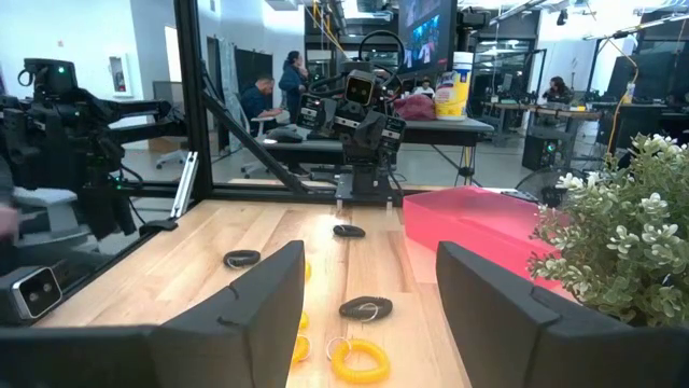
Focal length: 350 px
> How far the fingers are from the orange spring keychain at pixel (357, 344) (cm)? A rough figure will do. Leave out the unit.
28
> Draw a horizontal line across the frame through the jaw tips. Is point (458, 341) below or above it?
Below.
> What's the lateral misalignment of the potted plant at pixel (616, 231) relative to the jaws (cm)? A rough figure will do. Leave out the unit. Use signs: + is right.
18
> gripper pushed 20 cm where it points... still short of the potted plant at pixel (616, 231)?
No.
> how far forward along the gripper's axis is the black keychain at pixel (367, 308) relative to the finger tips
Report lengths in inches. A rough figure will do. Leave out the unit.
9
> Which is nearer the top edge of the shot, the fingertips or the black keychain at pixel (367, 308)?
The fingertips.
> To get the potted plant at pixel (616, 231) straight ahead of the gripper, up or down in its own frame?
down
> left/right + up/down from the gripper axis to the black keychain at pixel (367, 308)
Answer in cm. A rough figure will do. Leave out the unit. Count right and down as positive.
(2, 21)
